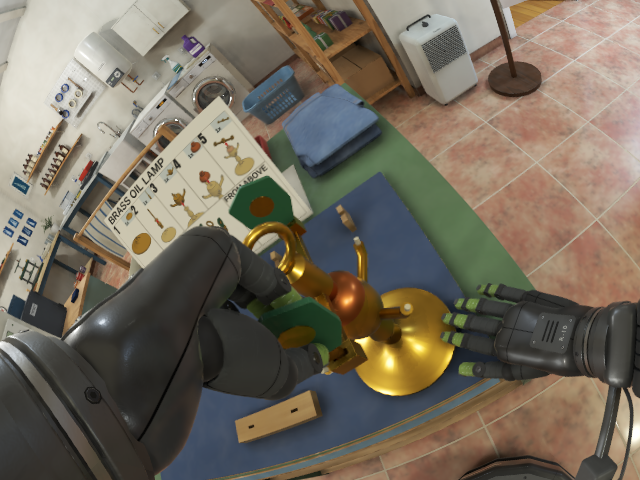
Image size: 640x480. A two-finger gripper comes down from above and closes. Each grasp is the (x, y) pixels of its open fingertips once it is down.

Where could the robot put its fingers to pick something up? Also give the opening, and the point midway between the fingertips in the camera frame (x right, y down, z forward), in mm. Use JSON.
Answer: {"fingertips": [[273, 401], [281, 438]], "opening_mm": 63, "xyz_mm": [-66, 278, 439]}

